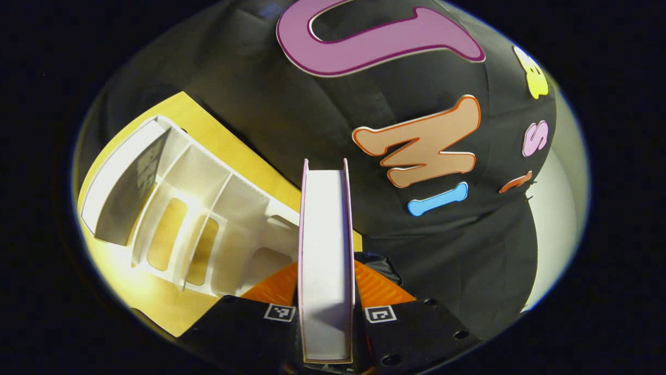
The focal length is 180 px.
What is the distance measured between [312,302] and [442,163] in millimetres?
515

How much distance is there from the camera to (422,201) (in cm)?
65.6

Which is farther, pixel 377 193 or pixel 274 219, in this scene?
pixel 377 193

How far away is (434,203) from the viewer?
0.663m

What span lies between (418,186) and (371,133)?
32.1 centimetres

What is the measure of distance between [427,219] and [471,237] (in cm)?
56.7

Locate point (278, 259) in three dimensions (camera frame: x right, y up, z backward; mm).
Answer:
(-98, -146, -275)

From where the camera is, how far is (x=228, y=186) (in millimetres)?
260

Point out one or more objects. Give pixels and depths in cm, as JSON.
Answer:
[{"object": "book", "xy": [326, 245], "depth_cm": 10.0}, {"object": "wooden table", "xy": [222, 142], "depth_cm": 42.5}, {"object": "black cloth wall", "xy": [406, 219], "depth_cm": 78.9}, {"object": "white bookshelf", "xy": [184, 219], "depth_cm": 26.1}]

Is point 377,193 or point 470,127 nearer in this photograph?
point 470,127

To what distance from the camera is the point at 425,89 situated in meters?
0.259

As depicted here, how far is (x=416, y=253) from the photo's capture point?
1.036 metres

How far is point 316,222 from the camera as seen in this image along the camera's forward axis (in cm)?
10.8

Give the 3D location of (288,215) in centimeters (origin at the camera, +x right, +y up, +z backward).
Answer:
(-8.5, -6.1, -31.8)

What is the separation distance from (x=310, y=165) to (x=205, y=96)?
40.0 centimetres

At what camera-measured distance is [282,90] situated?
0.308 metres

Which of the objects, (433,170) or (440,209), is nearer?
(433,170)

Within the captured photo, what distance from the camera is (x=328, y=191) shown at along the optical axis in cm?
12.0
